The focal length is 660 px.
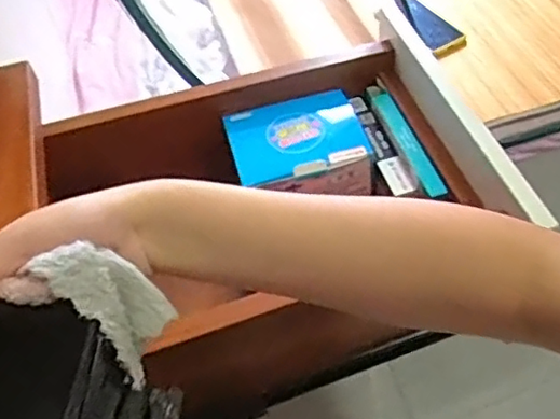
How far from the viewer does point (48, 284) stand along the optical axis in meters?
0.32

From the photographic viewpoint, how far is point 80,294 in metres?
0.32

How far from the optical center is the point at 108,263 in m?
0.33

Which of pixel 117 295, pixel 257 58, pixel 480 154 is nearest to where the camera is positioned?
pixel 117 295

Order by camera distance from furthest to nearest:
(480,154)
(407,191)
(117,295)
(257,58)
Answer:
(257,58)
(407,191)
(480,154)
(117,295)

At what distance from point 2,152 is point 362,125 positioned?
32.3 centimetres

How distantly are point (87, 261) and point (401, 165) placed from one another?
1.262ft

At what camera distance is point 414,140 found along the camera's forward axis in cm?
64.3

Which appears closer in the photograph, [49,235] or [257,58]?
[49,235]

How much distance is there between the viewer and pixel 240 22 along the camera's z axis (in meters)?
1.07

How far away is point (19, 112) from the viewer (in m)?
0.60

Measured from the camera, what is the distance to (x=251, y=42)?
1.04m

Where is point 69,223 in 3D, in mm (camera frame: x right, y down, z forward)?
(-101, 5, 348)

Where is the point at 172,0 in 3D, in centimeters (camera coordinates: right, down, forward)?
(-16.1, -31.9, 100.9)

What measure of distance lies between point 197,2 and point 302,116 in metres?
0.46

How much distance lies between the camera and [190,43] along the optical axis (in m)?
0.99

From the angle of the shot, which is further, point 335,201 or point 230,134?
point 230,134

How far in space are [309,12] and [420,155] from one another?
70.2cm

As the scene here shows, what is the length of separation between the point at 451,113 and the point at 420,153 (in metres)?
0.06

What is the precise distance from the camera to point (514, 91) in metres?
0.97

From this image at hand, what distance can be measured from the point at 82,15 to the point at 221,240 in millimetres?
898

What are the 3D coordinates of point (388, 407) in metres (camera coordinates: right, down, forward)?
(0.202, 0.358, 1.223)

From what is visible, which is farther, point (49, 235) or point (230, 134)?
point (230, 134)
